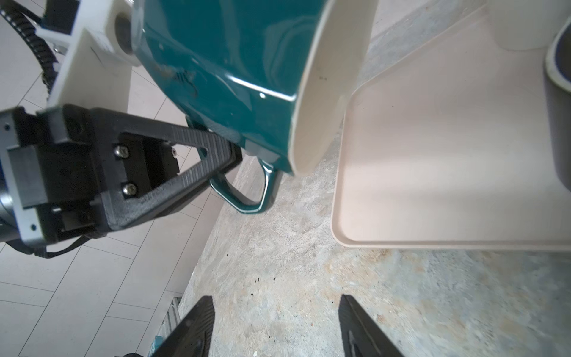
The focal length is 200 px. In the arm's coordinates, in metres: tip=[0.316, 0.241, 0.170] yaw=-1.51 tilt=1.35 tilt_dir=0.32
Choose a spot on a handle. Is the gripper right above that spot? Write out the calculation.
Handle: pixel (246, 206)
Where the gripper would land: (420, 347)
Gap right in the image: about 0.002 m
Gap up in the image: about 0.041 m
Image right, in the arm's axes = (cos(yaw), sin(yaw)) = (cos(-1.51), sin(-1.51)) = (0.061, -0.998)
Image up, in the arm's axes = (-sin(yaw), cos(yaw)) = (0.998, 0.061)
Move = gap right * image right + gap up * image up = 0.002 * (0.061, -0.998) + 0.041 * (0.998, 0.061) = (0.041, 0.001) m
Goal = tip + move = (0.316, 0.241) + (0.041, 0.001) = (0.357, 0.242) m
Distance to move = sqrt(0.041^2 + 0.001^2) = 0.041 m
Lined up (within 0.02 m)? 0.041 >= 0.02, so no
